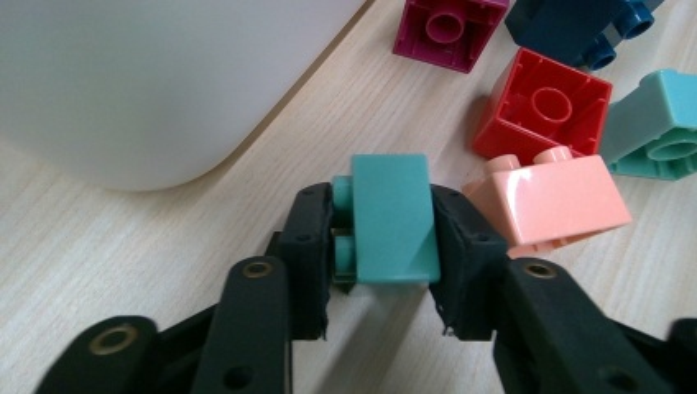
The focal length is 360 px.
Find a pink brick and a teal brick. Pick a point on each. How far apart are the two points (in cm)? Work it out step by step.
Pink brick: at (549, 201), depth ≈ 8.7 cm
Teal brick: at (392, 219), depth ≈ 8.2 cm
Offset across the image ≈ 4.0 cm
Depth offset = 8.7 − 8.2 = 0.5 cm
Distance = √(offset across the image² + depth offset²) = √(4.0² + 0.5²) = 4.0 cm
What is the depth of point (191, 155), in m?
0.09
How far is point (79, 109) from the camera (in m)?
0.06
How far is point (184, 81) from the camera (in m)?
0.07
